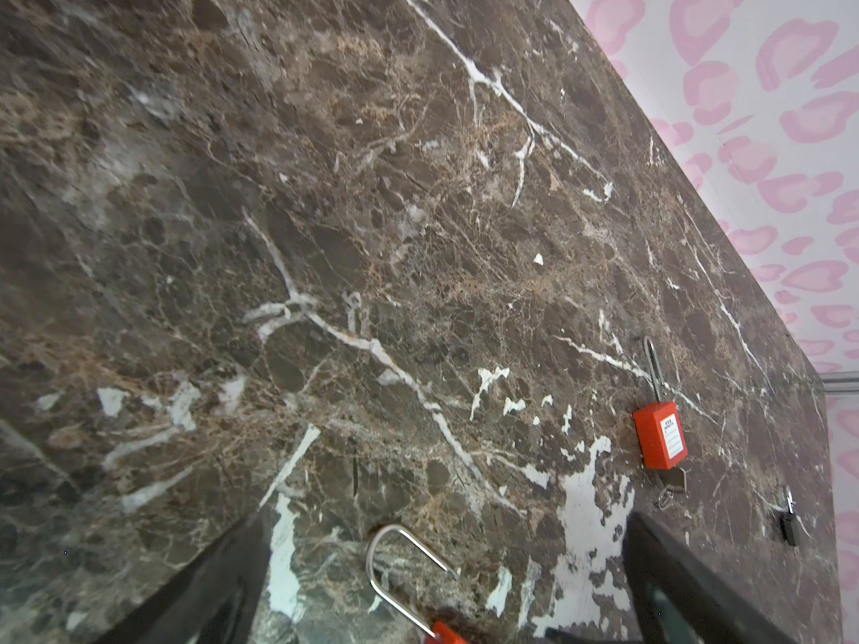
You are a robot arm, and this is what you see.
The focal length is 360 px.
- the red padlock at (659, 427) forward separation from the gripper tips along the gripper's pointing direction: 17.5 cm.
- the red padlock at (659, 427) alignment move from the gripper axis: 18.8 cm to the right / 12.3 cm down.
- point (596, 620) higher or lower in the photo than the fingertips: Lower.
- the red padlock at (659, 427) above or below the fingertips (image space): Above.
